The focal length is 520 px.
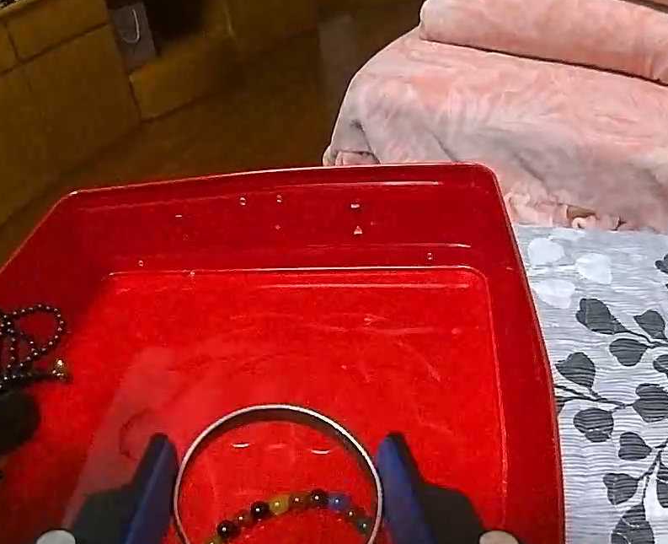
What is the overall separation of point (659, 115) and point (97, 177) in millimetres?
1540

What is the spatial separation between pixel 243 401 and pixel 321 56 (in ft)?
7.38

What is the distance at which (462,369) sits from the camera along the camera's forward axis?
238mm

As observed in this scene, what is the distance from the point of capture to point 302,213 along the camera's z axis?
0.28 metres

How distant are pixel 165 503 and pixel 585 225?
0.62 m

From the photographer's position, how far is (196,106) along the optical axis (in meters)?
1.90

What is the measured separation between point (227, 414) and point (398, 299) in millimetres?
109

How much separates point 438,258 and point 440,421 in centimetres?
10.0

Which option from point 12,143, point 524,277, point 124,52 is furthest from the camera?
point 124,52

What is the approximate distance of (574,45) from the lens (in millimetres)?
665

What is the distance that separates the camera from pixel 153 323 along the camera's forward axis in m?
0.29

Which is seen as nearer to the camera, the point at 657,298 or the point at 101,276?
the point at 657,298

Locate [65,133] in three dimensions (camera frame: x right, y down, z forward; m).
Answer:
(-0.844, -0.463, 1.462)

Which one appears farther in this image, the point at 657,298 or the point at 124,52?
the point at 124,52

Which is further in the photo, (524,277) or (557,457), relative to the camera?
(524,277)

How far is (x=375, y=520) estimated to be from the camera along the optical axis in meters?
0.18

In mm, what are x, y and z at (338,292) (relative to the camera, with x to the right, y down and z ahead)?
(2, 11, 288)

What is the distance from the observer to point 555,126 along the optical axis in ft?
1.90

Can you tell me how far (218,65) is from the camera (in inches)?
77.34

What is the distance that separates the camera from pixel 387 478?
104 mm

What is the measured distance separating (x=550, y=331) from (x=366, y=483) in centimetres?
12.4

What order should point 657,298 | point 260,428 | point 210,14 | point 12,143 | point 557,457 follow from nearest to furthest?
point 557,457
point 260,428
point 657,298
point 12,143
point 210,14

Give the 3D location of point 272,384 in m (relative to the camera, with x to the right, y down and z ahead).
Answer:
(-0.029, 0.054, 0.243)
